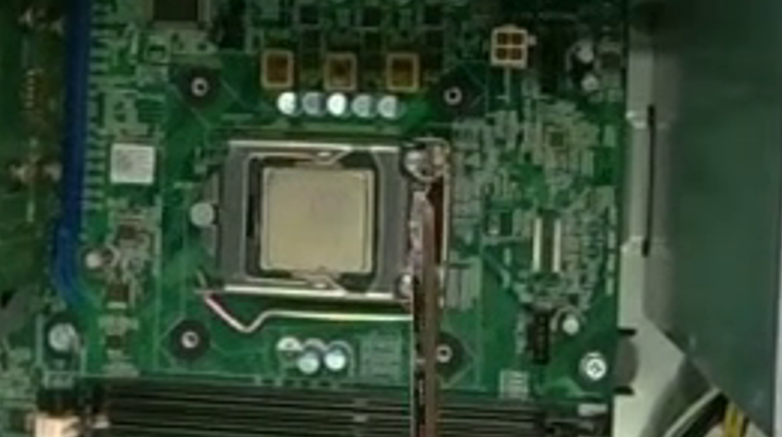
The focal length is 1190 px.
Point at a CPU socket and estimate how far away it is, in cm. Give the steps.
Location: (310, 208)
Edges: (220, 215), (405, 223)
Size in the image = sqrt((405 - 220)^2 + (223 - 215)^2) = 185 px
Physical size ≈ 5.4 cm
Depth = focal length * physical size / size in the image = 1190 * 5.4 / 185 = 34.7 cm
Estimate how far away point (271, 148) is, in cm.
34.7
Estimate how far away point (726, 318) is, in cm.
24.2
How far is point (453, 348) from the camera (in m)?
0.346
